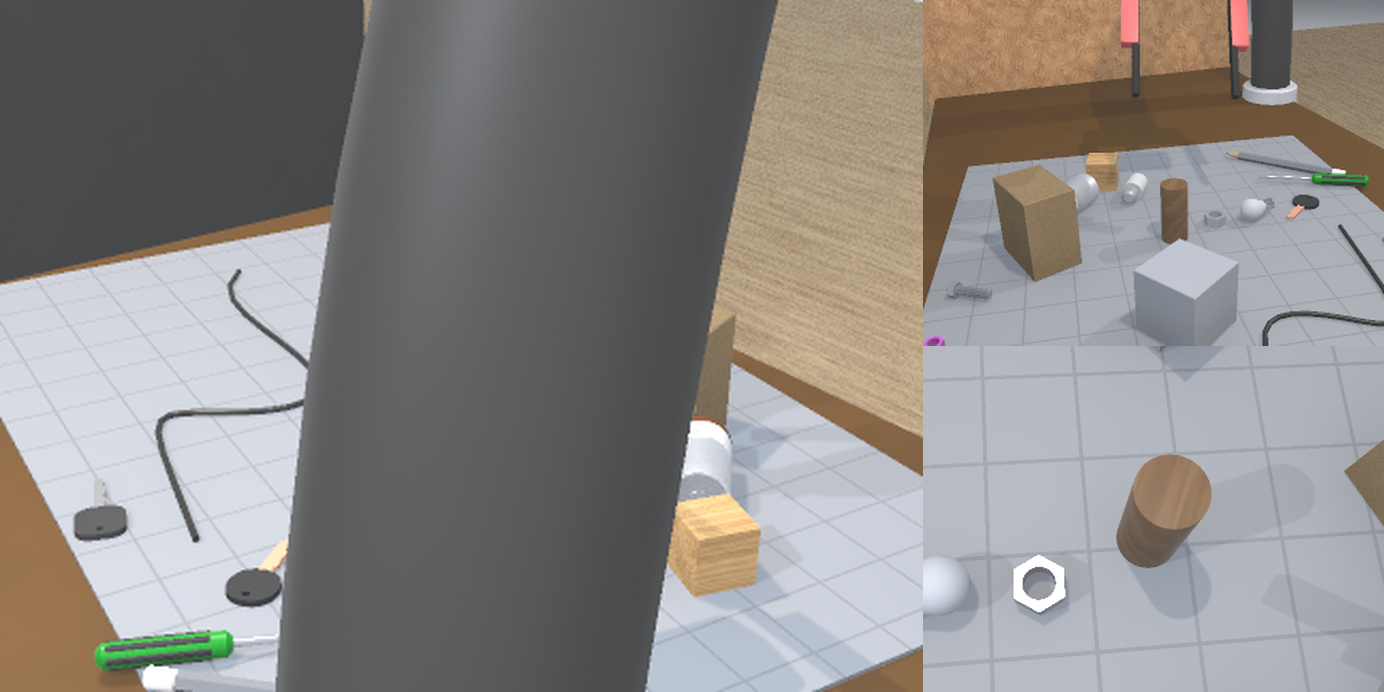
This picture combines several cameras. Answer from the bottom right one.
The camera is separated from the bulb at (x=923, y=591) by 7.8 inches.
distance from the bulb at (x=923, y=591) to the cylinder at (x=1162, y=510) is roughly 3.5 inches
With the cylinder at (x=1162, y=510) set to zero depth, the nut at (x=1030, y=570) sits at 1.4 inches.
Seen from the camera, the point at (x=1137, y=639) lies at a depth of 8.9 inches.
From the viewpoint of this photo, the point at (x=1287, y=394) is 10.6 inches away.
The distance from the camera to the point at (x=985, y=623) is 8.6 inches.
